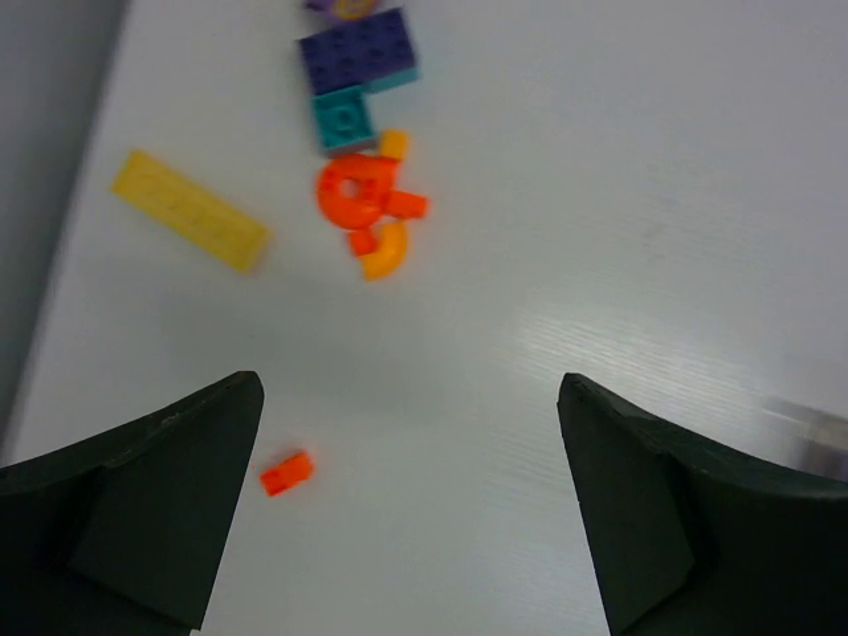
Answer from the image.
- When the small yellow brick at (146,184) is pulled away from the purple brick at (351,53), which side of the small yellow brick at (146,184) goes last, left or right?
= right
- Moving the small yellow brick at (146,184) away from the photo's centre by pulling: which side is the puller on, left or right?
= left
